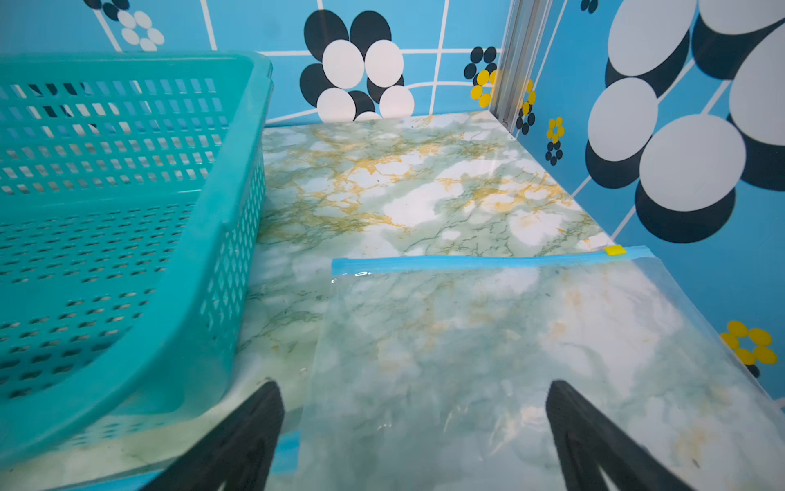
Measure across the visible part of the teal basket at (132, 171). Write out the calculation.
Real span ≈ 24.0 cm
Edge pixels: (136, 54), (136, 431)
Span in the image = 431 - 54 = 377 px
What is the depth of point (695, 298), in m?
0.252
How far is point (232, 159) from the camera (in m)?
0.126
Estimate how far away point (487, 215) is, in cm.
27.5
